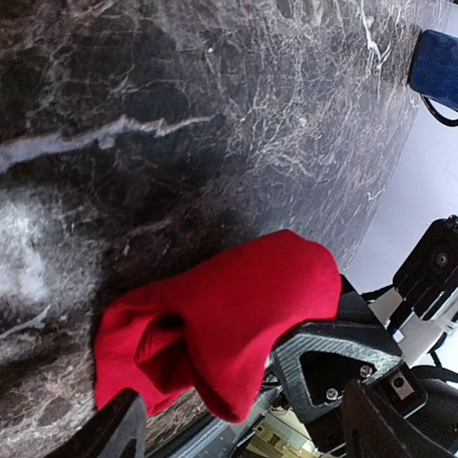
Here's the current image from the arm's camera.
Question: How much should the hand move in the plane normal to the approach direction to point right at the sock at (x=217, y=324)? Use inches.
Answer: left 0.3 inches, then up 0.9 inches

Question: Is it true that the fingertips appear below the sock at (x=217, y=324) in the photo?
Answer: yes

